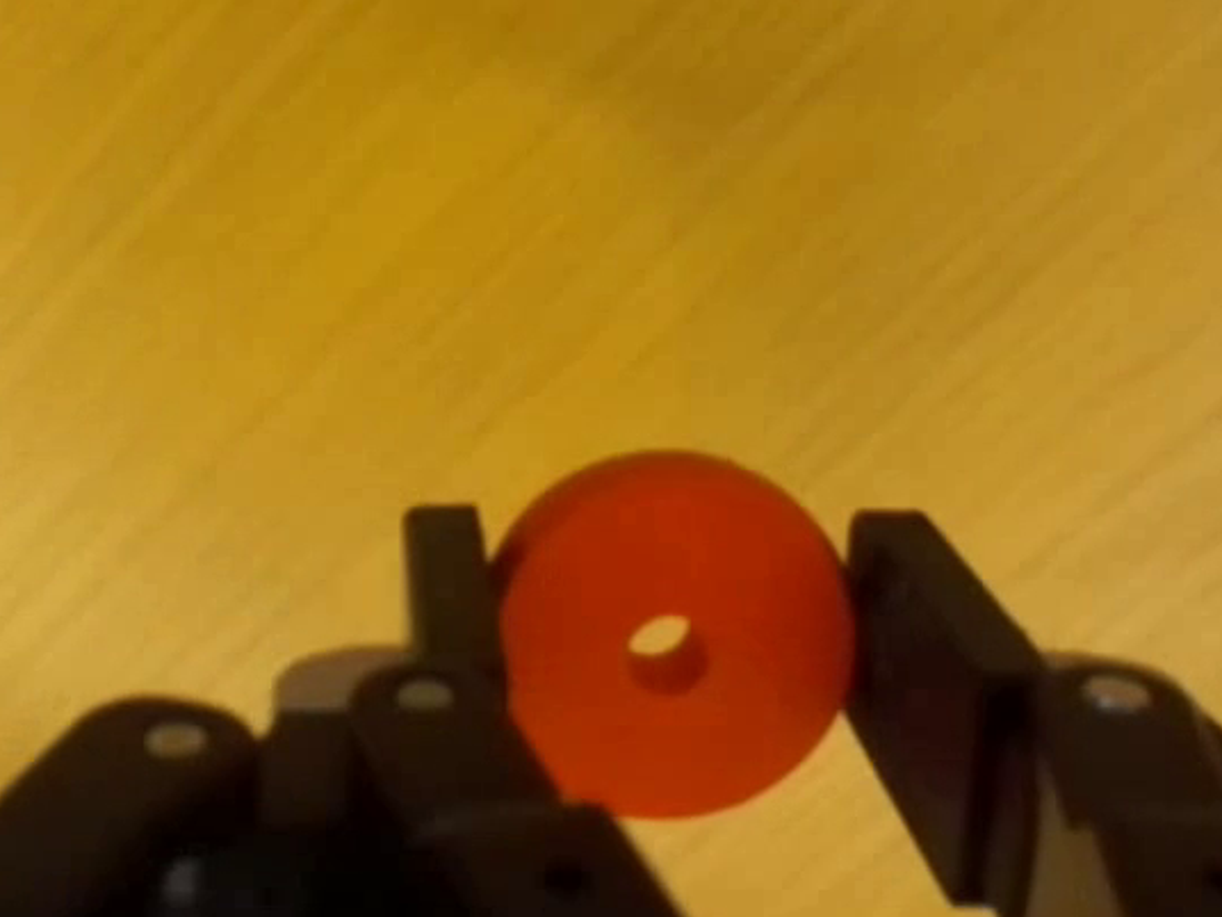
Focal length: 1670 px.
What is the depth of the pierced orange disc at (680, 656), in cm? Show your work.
Actual size: about 3.6 cm
Edge pixels: (653, 455), (701, 812)
Size in the image = sqrt((701 - 653)^2 + (812 - 455)^2) = 360 px
Depth = focal length * actual size / size in the image = 1670 * 3.6 / 360 = 16.7 cm
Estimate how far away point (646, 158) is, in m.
0.24
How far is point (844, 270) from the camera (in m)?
0.24
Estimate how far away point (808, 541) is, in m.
0.16
